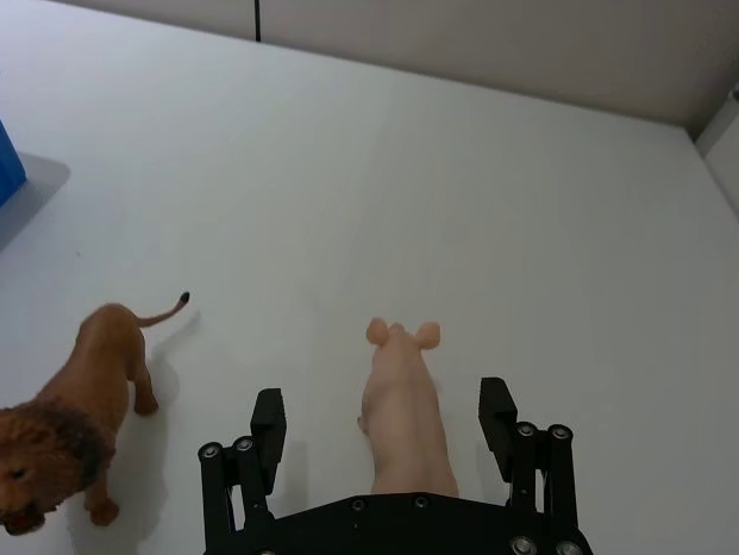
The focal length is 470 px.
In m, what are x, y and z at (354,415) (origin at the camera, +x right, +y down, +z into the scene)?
(-0.007, 0.061, 0.208)

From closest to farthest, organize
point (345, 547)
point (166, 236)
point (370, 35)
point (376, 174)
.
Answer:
1. point (345, 547)
2. point (166, 236)
3. point (376, 174)
4. point (370, 35)

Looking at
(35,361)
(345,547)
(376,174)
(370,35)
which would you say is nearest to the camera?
(345,547)

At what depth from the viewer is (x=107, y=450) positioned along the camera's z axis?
0.463 feet

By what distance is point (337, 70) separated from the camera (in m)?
0.407

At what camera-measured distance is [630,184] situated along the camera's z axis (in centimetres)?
38.9

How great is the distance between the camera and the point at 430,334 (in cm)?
24.6

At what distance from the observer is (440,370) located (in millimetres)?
234

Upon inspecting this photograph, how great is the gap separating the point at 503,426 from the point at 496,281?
144 mm

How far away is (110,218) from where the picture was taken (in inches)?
10.36

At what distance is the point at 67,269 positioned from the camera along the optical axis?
0.770ft

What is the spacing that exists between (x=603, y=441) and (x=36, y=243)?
30.6 centimetres

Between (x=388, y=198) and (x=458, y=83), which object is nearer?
(x=388, y=198)

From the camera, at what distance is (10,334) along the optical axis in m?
0.208

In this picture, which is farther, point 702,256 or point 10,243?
point 702,256

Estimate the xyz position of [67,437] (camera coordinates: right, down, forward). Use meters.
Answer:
(-0.083, 0.044, 0.128)

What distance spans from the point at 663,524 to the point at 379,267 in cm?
18.3

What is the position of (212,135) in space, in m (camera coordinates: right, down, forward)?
(-0.110, -0.100, 0.327)

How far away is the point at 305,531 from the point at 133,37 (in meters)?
0.429

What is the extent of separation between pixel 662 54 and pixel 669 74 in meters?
0.023

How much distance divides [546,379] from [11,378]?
0.249 m

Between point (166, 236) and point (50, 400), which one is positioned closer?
point (50, 400)

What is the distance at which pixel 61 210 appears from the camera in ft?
0.859
